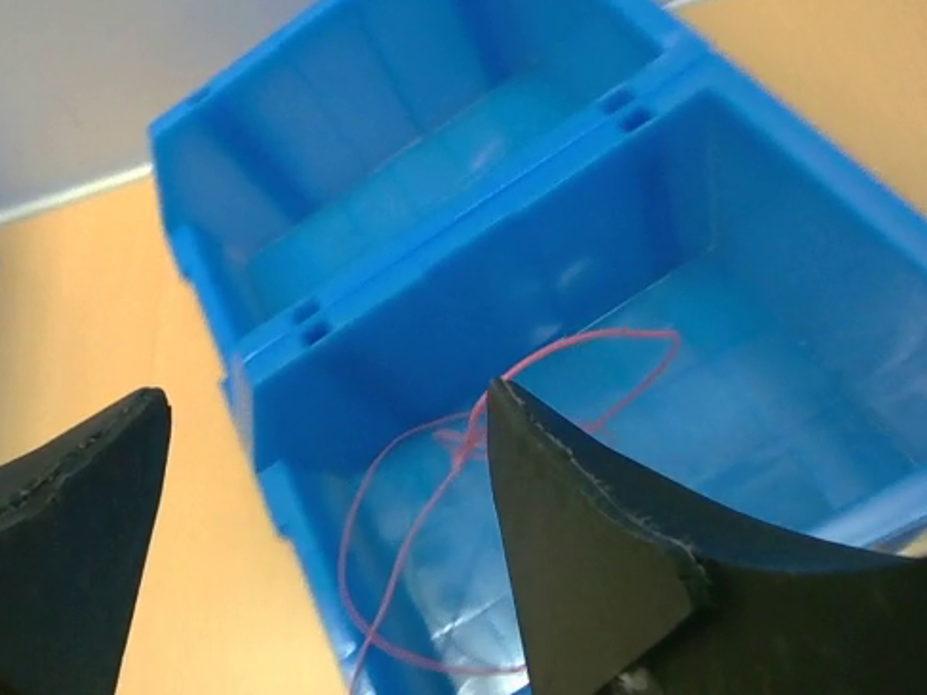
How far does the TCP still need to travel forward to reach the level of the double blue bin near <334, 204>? Approximately 0.245 meters.
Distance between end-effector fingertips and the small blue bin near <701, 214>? Approximately 0.219 meters.
